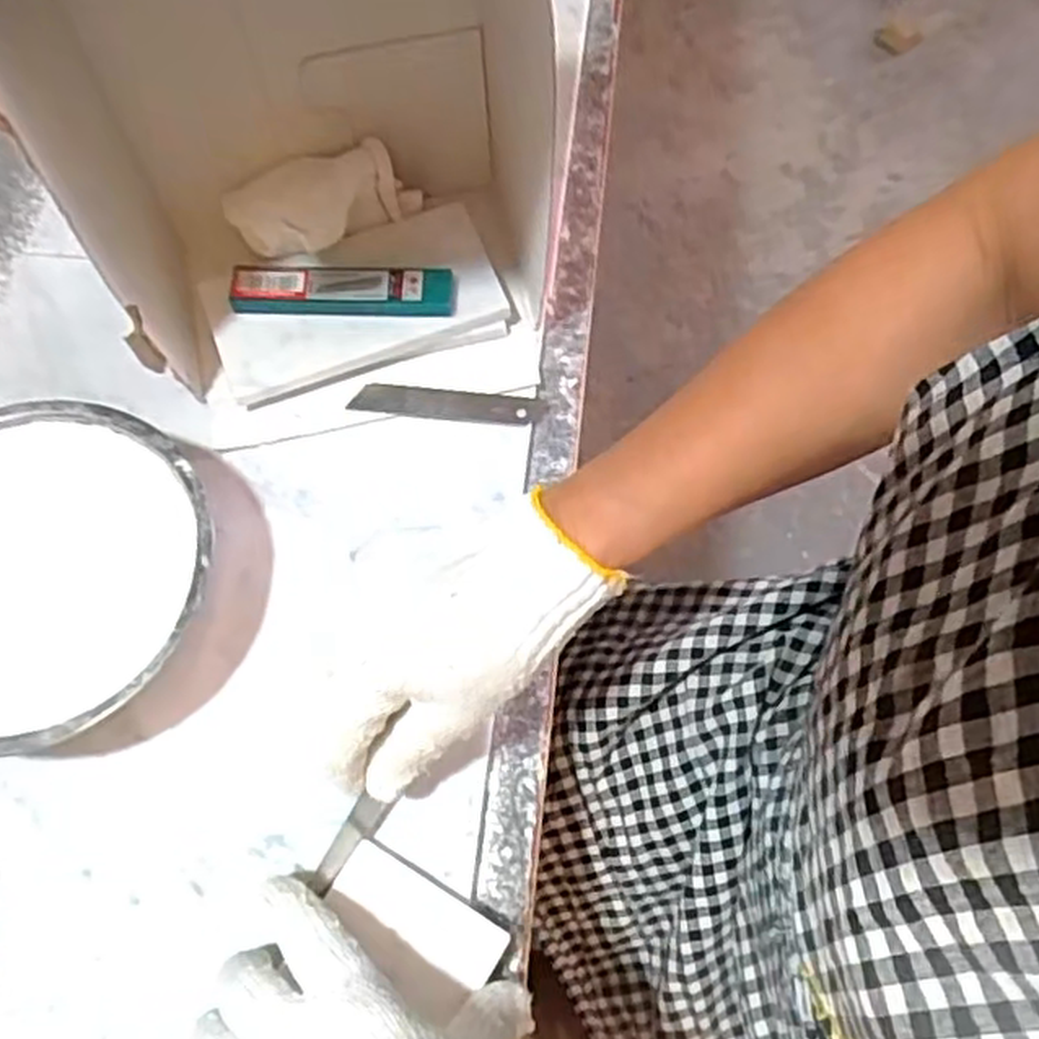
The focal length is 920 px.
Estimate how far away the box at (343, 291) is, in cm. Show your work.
Edge pixels: (229, 289), (456, 293)
Real size ≈ 11.7 cm
Size in pixels = sqrt((456 - 229)^2 + (293 - 289)^2) = 227 px
Distance = focal length * real size / size in pixels = 920 * 11.7 / 227 = 47.4 cm
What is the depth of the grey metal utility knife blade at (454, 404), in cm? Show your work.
Edge pixels: (354, 397), (537, 413)
Real size ≈ 9.7 cm
Size in pixels = sqrt((537 - 354)^2 + (413 - 397)^2) = 184 px
Distance = focal length * real size / size in pixels = 920 * 9.7 / 184 = 48.5 cm
